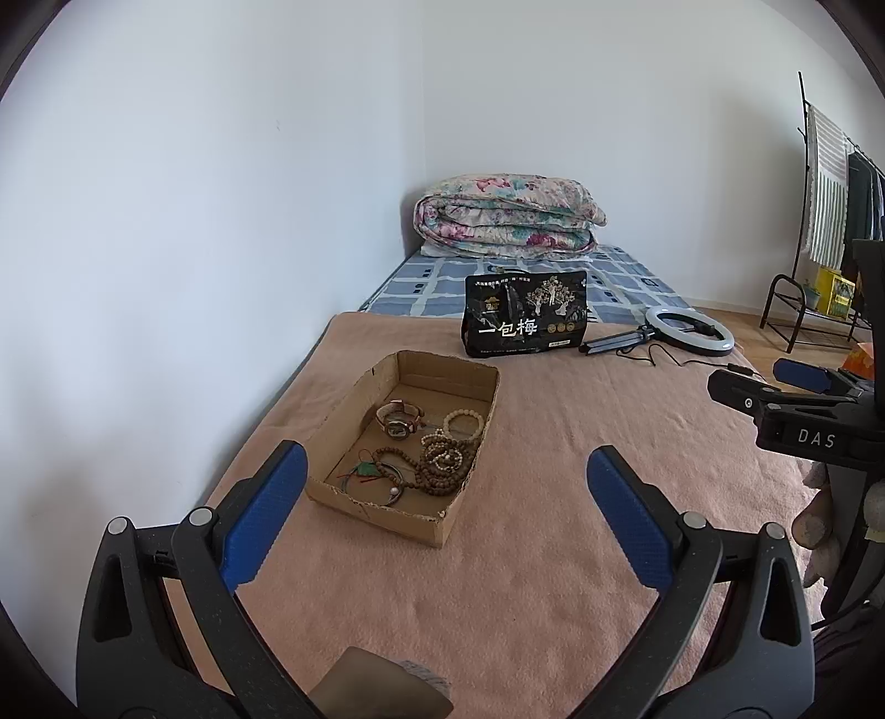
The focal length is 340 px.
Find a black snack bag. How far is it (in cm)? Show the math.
Location: (514, 313)
Opposite edges: (522, 273), (525, 353)
Span in the image = sqrt((525 - 522)**2 + (353 - 273)**2) = 80 px
True span ~ 14.7 cm
Depth = focal length * true span / span in the image = 340 * 14.7 / 80 = 62.5 cm
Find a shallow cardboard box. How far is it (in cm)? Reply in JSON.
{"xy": [437, 383], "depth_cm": 51.3}
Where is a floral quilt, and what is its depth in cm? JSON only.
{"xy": [468, 215], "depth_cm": 120.8}
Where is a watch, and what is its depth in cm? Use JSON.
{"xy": [397, 428], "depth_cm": 42.1}
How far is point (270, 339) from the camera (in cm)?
50.6
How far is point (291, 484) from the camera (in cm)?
9.8
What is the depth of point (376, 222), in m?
0.971
